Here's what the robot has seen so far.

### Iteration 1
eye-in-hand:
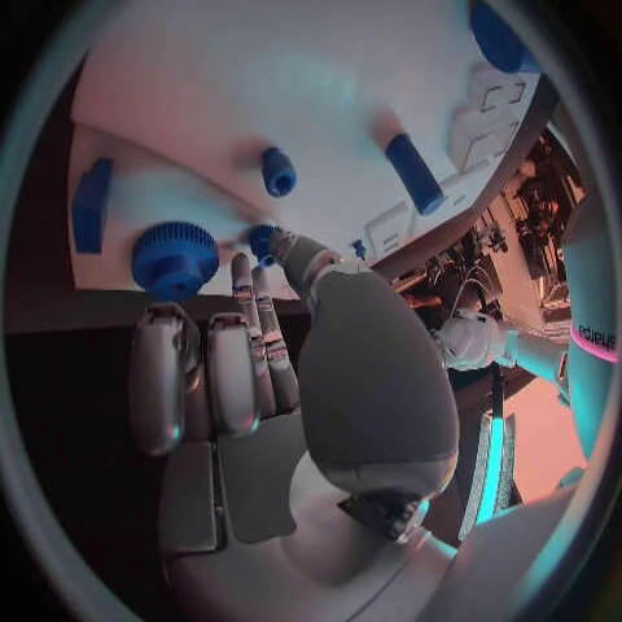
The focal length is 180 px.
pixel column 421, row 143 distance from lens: 8 cm
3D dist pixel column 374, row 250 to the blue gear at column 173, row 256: 25 cm

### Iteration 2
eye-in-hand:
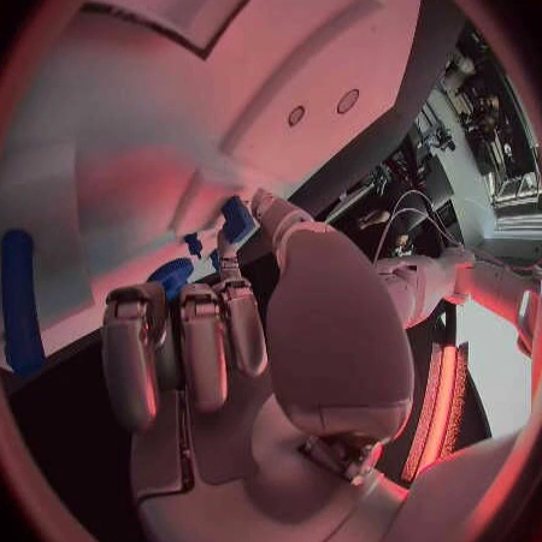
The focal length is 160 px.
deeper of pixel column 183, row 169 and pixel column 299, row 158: pixel column 299, row 158
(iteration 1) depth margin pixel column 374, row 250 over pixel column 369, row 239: 4 cm

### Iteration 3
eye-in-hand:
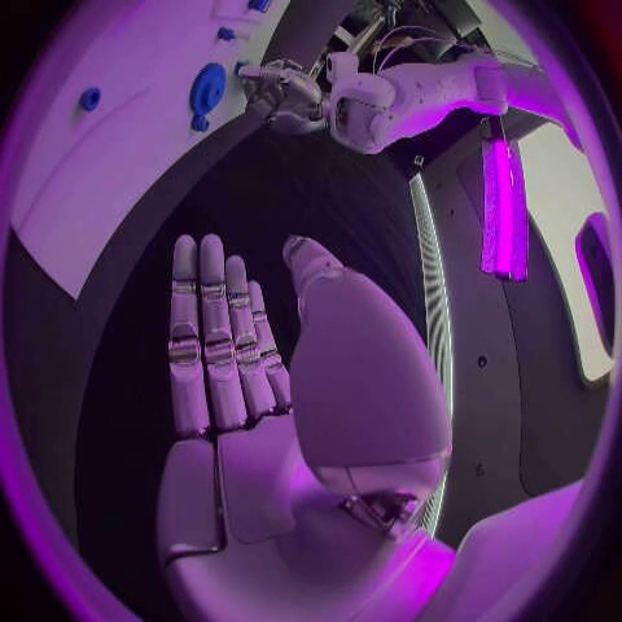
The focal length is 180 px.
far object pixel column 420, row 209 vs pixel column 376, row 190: pixel column 420, row 209
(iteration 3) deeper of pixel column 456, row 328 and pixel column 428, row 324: pixel column 428, row 324
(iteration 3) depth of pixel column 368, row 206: 116 cm
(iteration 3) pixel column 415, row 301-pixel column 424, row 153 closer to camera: pixel column 415, row 301
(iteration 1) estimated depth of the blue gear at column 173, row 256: 9 cm
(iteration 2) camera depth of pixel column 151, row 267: 14 cm
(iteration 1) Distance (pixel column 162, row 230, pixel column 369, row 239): 21 cm
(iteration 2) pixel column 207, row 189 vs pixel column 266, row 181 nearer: pixel column 207, row 189
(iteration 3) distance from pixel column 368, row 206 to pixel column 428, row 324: 96 cm
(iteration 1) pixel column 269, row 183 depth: 6 cm
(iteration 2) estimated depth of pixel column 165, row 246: 13 cm
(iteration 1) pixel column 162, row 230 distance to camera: 8 cm
